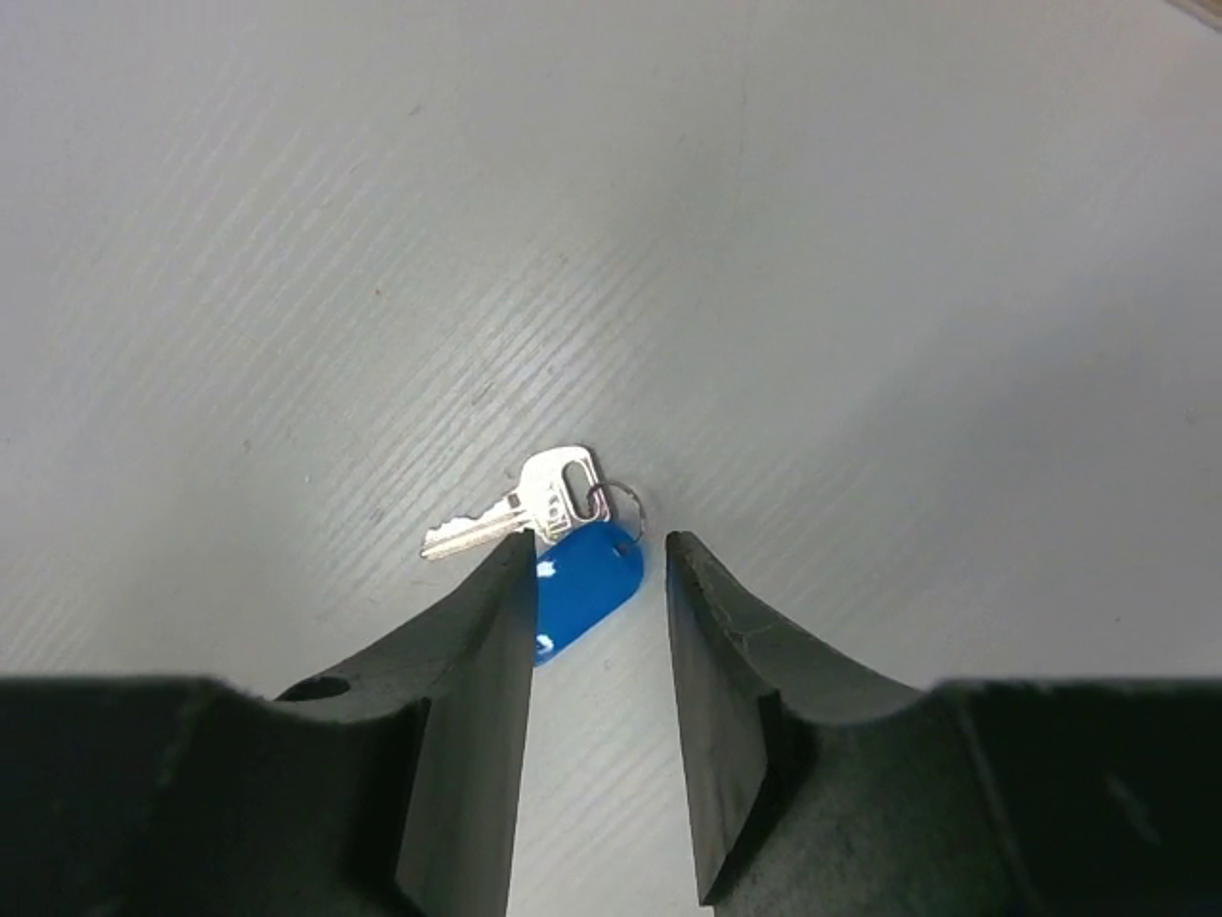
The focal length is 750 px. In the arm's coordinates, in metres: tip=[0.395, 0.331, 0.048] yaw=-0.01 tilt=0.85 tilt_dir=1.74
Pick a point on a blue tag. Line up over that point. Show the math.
Blue tag: at (592, 572)
Spot straight below the gripper: (631, 519)
Gap right in the image: about -0.009 m
Gap up in the image: about -0.012 m
Image right, in the arm's axes = (cos(yaw), sin(yaw)) = (cos(-0.01), sin(-0.01)) = (1.000, -0.010)
Image up, in the arm's axes = (-sin(yaw), cos(yaw)) = (0.010, 1.000)
Move = gap right * image right + gap up * image up = -0.009 * (1.000, -0.010) + (-0.012) * (0.010, 1.000) = (-0.009, -0.012) m
Goal = tip + move = (0.395, 0.331) + (-0.009, -0.012) = (0.386, 0.319) m
Length of the move = sqrt((-0.009)^2 + (-0.012)^2) = 0.015 m
Lined up before the move (within 0.02 m)? 0.015 < 0.02, so yes
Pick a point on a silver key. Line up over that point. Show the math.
Silver key: at (541, 505)
Spot straight below the gripper: (631, 519)
Gap right in the image: about -0.024 m
Gap up in the image: about 0.003 m
Image right, in the arm's axes = (cos(yaw), sin(yaw)) = (cos(-0.01), sin(-0.01)) = (1.000, -0.010)
Image up, in the arm's axes = (-sin(yaw), cos(yaw)) = (0.010, 1.000)
Move = gap right * image right + gap up * image up = -0.024 * (1.000, -0.010) + 0.003 * (0.010, 1.000) = (-0.024, 0.003) m
Goal = tip + move = (0.395, 0.331) + (-0.024, 0.003) = (0.371, 0.334) m
Length of the move = sqrt((-0.024)^2 + 0.003^2) = 0.024 m
Lined up before the move (within 0.02 m)? 0.024 >= 0.02, so no
